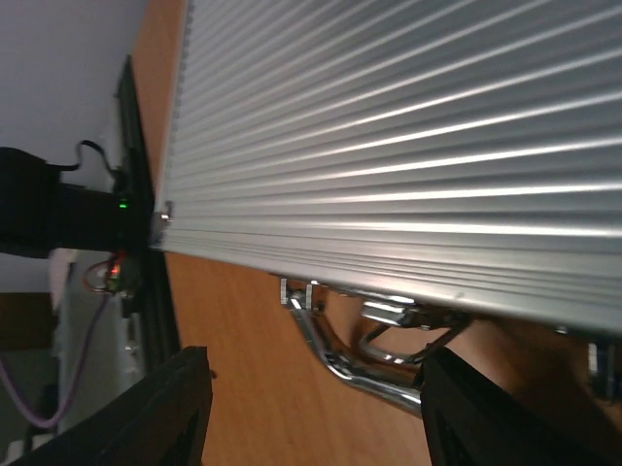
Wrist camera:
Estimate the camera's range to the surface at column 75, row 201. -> approx. 36.3 cm
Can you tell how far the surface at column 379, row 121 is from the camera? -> approx. 7.0 cm
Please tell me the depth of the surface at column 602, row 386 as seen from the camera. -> approx. 6.5 cm
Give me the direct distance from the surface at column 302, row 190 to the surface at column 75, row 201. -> approx. 35.9 cm
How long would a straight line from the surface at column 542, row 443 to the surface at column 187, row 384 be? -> approx. 6.4 cm
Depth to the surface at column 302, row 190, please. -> approx. 8.4 cm
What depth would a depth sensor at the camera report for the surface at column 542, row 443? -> approx. 5.3 cm
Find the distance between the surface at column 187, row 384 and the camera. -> approx. 8.0 cm
